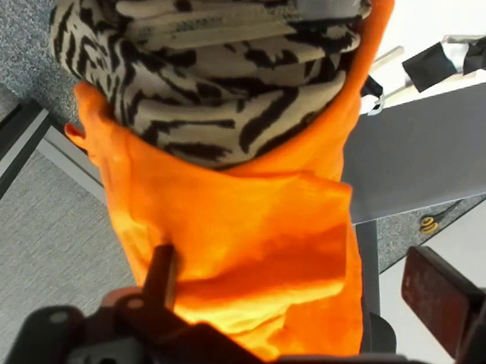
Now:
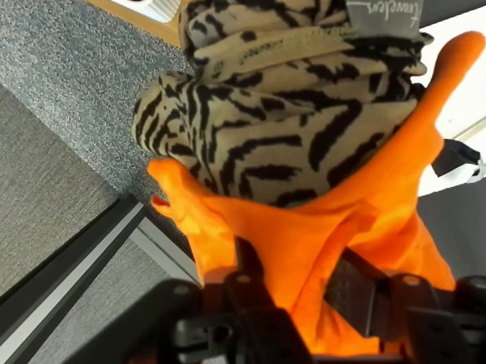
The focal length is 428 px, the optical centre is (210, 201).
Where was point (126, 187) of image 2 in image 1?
[27, 92]
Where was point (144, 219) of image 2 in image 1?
[51, 128]
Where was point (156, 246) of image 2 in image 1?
[64, 156]
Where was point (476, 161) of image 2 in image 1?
[378, 95]
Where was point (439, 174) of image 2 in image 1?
hidden
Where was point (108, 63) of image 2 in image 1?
out of view
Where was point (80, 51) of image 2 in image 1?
out of view
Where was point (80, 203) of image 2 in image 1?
out of view
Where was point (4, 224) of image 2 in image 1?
out of view
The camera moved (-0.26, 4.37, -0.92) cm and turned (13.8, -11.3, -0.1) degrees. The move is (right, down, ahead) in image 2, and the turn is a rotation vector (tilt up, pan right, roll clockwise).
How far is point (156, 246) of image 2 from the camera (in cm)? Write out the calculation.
In image 1: (64, 156)
Lens distortion: small
Without the rotation = (64, 156) rotated by (-13.8, 11.3, 0.1) degrees = (153, 259)
Shift in y = 259 - 246 = 13 px
Pixels from centre = 259 - 201 = 58 px
Depth = (focal length · move down - pixels from centre · move ahead) / shift = (428 · 4.37 - 58 · (-0.92)) / 13 = (1870.36 - (-53.36)) / 13 = 1923.72 / 13 = 148.0 cm
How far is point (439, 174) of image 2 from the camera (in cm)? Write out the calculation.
In image 1: hidden, so can't triangulate
Estimated depth ≈ 55.6 cm
